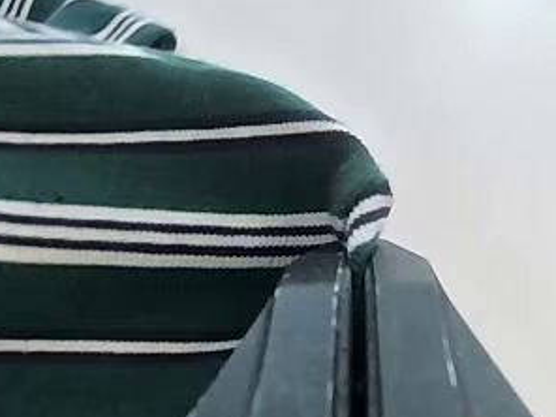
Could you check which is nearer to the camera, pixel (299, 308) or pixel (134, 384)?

That would be pixel (299, 308).

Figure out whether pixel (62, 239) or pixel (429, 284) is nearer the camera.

Pixel (429, 284) sits closer.

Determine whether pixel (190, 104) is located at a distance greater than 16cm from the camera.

No

